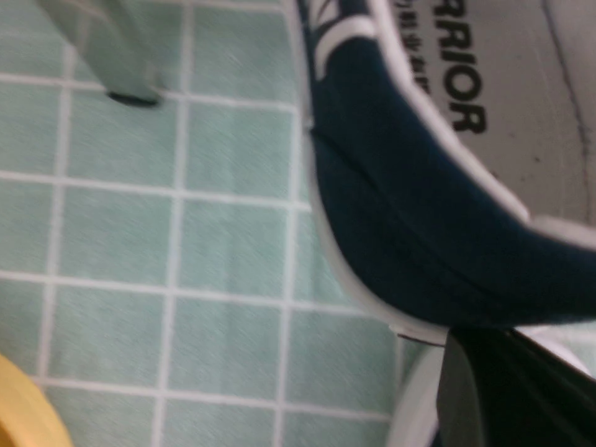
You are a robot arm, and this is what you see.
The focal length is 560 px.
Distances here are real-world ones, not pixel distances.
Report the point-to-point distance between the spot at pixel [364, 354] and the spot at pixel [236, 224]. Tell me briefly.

Estimated: 0.075 m.

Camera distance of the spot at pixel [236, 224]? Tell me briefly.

Depth: 0.234 m.

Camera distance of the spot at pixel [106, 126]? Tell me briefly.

Somewhere near 0.233 m.

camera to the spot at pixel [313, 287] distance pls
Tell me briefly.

Its depth is about 0.234 m.

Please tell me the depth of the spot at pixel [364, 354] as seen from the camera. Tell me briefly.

Depth: 0.233 m.

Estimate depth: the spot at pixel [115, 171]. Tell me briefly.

About 0.232 m from the camera.

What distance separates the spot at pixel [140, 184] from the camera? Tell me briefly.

Somewhere near 0.232 m.

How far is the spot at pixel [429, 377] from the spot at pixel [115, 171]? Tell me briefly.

Close to 0.155 m.

